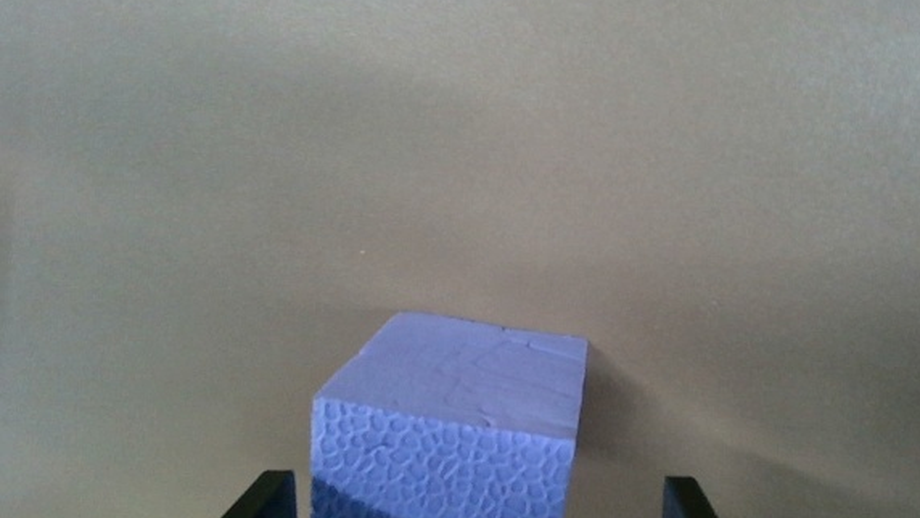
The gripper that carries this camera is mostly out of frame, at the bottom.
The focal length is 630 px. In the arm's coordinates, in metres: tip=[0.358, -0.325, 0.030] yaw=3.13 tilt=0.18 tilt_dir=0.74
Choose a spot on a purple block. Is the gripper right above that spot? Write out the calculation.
Purple block: pixel (447, 496)
Spot straight below the gripper: (480, 506)
Gap right in the image ≈ -0.001 m
Gap up in the image ≈ 0.019 m
Image right, in the arm's axes = (cos(yaw), sin(yaw)) = (cos(3.13), sin(3.13)) = (-1.000, 0.012)
Image up, in the arm's axes = (-sin(yaw), cos(yaw)) = (-0.012, -1.000)
Move = gap right × image right + gap up × image up = -0.001 × (-1.000, 0.012) + 0.019 × (-0.012, -1.000) = (0.001, -0.019) m
Target = tip + move = (0.358, -0.325) + (0.001, -0.019) = (0.359, -0.344) m
Length of the move = √(0.001² + (-0.019)²) = 0.019 m
Lined up (within 0.02 m)? 0.019 < 0.02, so yes
